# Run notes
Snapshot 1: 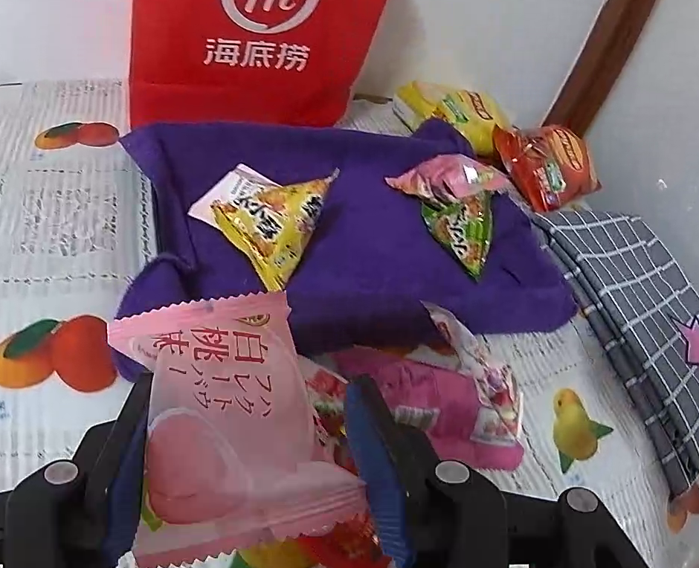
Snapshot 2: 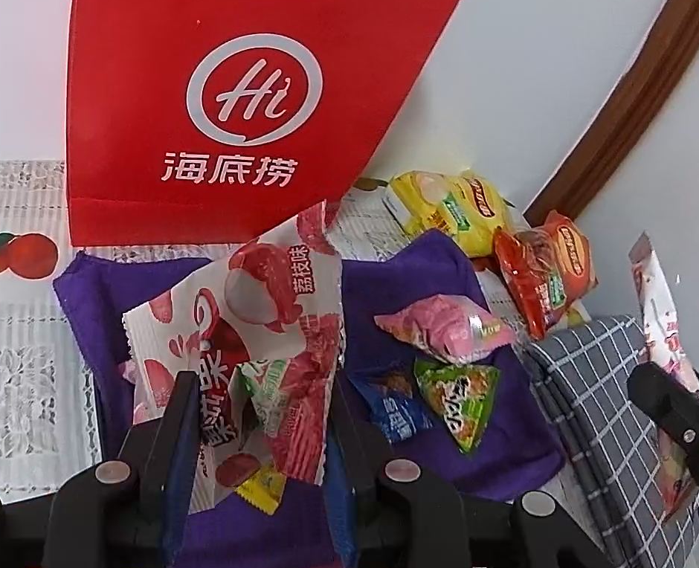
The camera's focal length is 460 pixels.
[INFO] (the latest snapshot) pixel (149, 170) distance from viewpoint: 11.0 inches
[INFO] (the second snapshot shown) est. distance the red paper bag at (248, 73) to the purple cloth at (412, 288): 9.5 inches
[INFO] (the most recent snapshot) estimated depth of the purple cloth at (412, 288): 16.3 inches
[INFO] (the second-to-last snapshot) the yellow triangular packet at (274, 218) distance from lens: 12.0 inches
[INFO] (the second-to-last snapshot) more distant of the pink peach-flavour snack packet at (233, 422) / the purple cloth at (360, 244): The purple cloth
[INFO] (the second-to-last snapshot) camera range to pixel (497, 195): 16.6 inches
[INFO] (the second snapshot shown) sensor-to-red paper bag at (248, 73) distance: 9.6 inches
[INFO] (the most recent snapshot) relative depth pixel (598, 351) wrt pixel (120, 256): 6.2 inches
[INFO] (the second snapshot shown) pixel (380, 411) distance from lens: 12.6 inches
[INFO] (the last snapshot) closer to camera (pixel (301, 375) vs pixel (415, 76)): Pixel (301, 375)
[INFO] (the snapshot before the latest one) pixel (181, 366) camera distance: 4.0 inches
